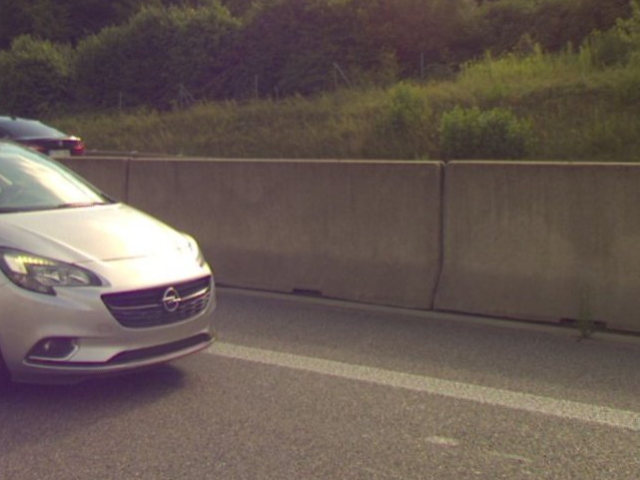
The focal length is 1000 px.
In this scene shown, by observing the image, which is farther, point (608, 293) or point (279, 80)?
point (279, 80)

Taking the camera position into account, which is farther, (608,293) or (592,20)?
(592,20)

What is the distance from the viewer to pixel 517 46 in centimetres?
4037

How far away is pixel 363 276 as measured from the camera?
8.69m

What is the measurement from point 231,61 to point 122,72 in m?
6.03

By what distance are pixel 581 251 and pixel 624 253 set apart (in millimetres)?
303

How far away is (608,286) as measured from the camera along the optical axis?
7.66 metres

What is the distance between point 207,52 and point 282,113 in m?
10.1

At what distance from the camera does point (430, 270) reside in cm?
839

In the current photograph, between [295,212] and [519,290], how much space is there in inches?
83.0

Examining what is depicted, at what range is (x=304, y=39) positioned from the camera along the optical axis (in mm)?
44102

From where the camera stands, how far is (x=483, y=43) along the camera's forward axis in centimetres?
4120

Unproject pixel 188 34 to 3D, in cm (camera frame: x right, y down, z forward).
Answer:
(-611, -930, 4550)

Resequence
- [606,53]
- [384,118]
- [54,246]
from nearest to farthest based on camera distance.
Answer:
1. [54,246]
2. [384,118]
3. [606,53]

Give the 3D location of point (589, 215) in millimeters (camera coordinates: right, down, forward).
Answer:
(1920, -201, 7733)

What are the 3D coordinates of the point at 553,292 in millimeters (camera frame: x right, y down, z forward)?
(1681, 354, 7859)

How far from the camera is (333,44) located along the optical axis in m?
43.5

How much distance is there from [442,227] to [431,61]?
35.9 meters

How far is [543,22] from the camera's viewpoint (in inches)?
1582

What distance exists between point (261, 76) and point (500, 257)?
121 feet

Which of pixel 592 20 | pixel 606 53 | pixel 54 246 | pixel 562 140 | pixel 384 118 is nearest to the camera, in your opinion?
pixel 54 246

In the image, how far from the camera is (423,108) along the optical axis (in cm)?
3279

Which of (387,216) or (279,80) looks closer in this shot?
(387,216)
